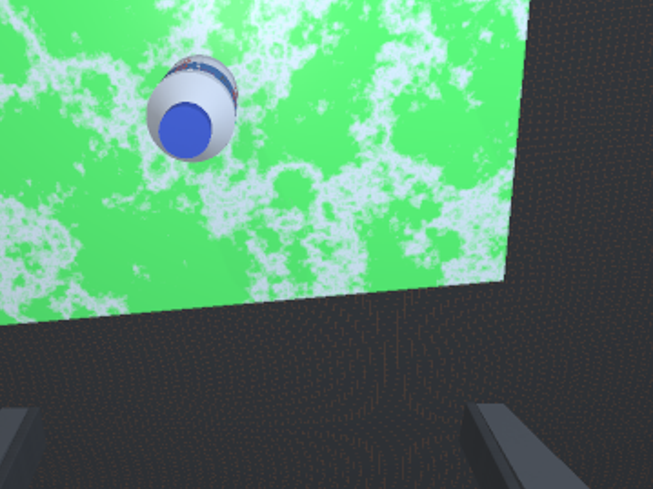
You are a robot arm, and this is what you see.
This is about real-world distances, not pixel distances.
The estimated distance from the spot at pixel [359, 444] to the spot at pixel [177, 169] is 1.3 meters.
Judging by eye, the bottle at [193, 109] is 0.3 meters from the camera.
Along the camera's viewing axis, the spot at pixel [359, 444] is 1.6 meters out.
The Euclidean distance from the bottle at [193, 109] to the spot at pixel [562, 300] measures 1.3 meters.
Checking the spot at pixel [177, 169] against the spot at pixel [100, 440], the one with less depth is the spot at pixel [177, 169].
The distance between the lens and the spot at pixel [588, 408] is 1.6 meters.
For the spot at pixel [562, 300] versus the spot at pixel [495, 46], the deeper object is the spot at pixel [562, 300].
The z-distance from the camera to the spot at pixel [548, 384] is 1.6 meters.
